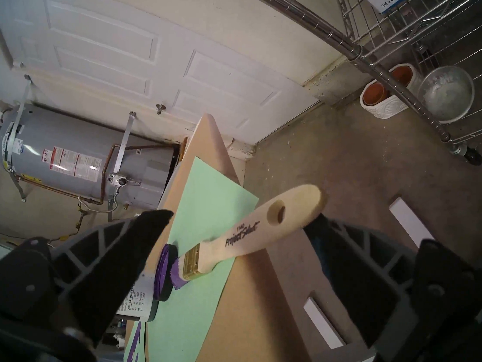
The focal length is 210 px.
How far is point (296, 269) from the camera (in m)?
1.048
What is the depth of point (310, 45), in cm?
86.1
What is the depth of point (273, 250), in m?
1.254
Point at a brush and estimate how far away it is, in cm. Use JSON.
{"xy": [246, 236], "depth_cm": 10.8}
